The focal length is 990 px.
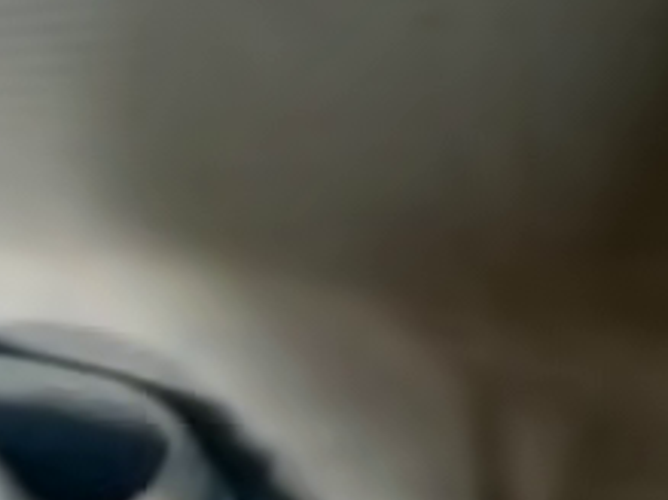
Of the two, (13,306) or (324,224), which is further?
(13,306)

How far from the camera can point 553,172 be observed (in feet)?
0.22

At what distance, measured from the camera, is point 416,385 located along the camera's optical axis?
8.9 centimetres

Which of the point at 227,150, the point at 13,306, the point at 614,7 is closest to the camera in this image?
the point at 614,7

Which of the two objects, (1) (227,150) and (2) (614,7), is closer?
(2) (614,7)

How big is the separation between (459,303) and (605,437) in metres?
0.02

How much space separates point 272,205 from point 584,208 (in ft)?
0.09

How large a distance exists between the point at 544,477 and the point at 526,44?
0.148ft

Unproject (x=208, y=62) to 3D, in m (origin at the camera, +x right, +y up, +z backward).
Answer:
(-0.008, 0.013, -0.074)

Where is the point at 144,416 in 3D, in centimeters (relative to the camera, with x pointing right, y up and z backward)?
(-2.0, -1.8, -11.3)

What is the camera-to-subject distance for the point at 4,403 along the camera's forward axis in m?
0.12

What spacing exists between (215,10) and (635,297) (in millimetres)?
36

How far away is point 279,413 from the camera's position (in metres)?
0.10

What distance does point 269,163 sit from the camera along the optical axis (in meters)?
0.08

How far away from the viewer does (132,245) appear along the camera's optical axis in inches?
3.69

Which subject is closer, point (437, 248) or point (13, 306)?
point (437, 248)

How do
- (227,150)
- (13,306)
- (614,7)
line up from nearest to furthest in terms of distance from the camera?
(614,7), (227,150), (13,306)

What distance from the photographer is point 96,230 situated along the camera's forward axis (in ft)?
0.31

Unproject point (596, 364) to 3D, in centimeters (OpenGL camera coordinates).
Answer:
(2.1, -0.9, -7.6)

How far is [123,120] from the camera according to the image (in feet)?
0.27

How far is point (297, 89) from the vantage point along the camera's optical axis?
0.07m

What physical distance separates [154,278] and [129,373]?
19 millimetres
